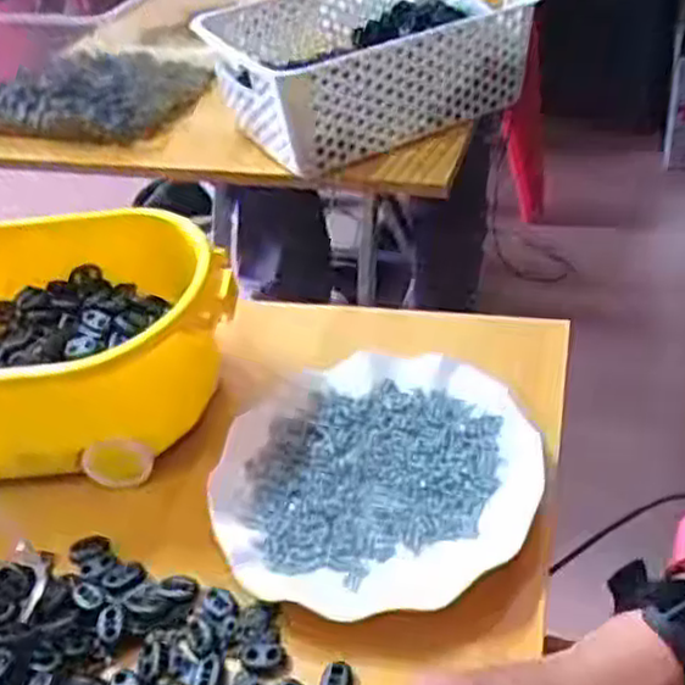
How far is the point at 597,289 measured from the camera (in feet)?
5.068

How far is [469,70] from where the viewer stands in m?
0.818

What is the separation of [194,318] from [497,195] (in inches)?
50.87

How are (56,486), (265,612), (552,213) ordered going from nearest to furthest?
(265,612), (56,486), (552,213)

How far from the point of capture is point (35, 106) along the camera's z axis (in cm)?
94.2

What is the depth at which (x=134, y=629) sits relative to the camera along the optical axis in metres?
0.448

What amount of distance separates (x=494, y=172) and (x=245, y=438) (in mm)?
1237

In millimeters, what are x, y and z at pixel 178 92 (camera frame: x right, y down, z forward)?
(-195, -299, 1013)

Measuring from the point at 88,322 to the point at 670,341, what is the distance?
927 millimetres

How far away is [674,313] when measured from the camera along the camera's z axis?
1235 millimetres

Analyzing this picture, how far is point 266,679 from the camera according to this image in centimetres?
41.8

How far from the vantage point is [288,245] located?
4.532 feet

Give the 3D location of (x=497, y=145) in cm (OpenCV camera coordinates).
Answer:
(29.5, -37.4, 157.8)

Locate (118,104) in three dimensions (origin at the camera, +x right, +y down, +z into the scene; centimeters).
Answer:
(-24.9, -26.6, 95.3)

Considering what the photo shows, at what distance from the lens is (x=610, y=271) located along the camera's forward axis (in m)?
1.722

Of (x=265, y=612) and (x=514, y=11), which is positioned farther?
(x=514, y=11)

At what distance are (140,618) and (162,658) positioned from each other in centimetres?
2.6

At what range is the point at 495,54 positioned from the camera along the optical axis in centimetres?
82.1

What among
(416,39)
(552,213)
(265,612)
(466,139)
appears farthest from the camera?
(552,213)

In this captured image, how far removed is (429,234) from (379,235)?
0.272 feet

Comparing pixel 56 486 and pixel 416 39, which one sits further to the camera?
pixel 416 39

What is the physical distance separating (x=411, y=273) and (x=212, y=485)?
101.3 centimetres
